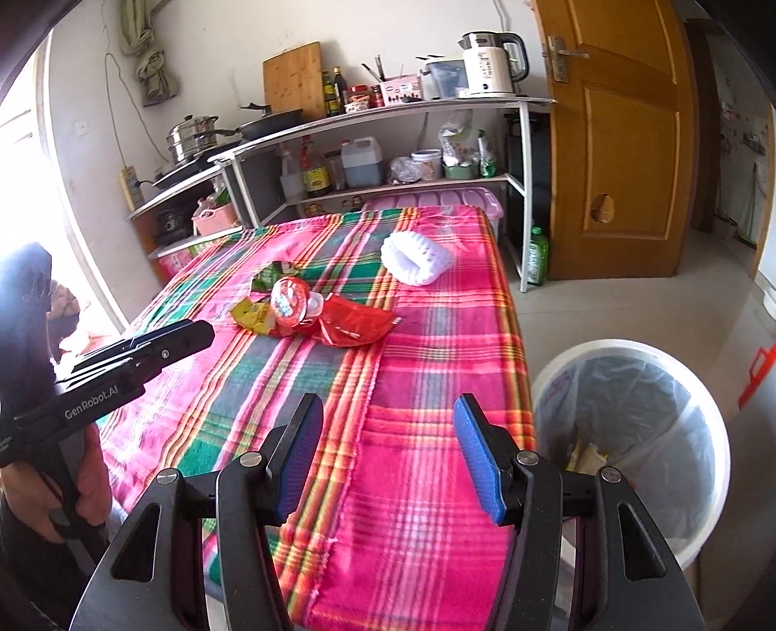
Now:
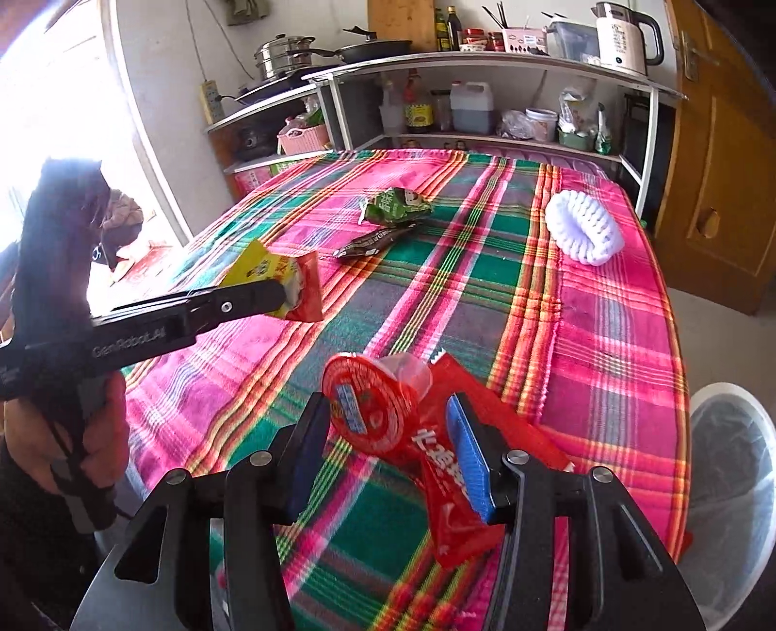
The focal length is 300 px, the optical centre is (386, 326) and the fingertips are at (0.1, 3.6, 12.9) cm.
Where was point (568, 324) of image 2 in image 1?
[396, 334]
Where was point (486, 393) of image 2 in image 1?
[331, 393]
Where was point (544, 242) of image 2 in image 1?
[389, 277]
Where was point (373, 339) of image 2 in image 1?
[260, 374]
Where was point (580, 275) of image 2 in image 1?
[415, 296]
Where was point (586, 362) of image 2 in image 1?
[411, 357]
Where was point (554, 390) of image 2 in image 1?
[381, 381]
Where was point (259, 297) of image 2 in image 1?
[191, 342]
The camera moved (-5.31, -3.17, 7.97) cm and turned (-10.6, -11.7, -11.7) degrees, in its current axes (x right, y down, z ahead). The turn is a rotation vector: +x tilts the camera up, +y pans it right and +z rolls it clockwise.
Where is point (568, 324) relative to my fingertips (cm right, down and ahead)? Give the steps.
Same point in image 1: (396, 334)
Lens distortion: too large to triangulate
Depth: about 16.8 cm
Right of the camera: about 11.8 cm
Down from the camera: about -0.2 cm
Offset = (right, down, depth) - fingertips = (11.8, -0.2, 16.8) - (0.1, 3.6, 12.9) = (11.7, -3.8, 3.9) cm
If I closed now, would that point be between the fingertips? no
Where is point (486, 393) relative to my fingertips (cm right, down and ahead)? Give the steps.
Same point in image 1: (331, 393)
Lens distortion: too large to triangulate
Depth: about 14.0 cm
Right of the camera: about 5.0 cm
Down from the camera: about 3.3 cm
Offset = (right, down, depth) - fingertips = (5.0, 3.3, 14.0) - (0.1, 3.6, 12.9) = (4.9, -0.3, 1.1) cm
If I closed now, would that point be between the fingertips? maybe
